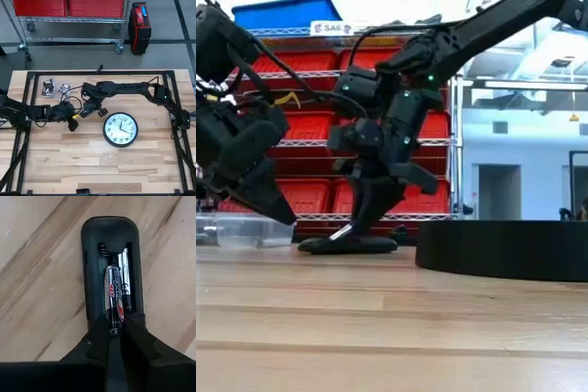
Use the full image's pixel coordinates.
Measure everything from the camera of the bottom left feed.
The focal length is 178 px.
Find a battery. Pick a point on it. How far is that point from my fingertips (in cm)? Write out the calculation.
Where the fingertips would meet: at (115, 324), depth ≈ 10.9 cm
Battery: at (114, 299), depth ≈ 10.4 cm
Forward = object depth − fingertip depth = 10.4 − 10.9 = -0.5 cm
Right of the fingertips ≈ -0.1 cm
Down from the fingertips ≈ -1.5 cm
Total distance = √(forward² + right² + down²) = √((-0.5)² + (-0.1)² + (-1.5)²) = 1.6 cm
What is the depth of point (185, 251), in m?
0.14
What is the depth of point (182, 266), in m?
0.14
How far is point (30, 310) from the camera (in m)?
0.12
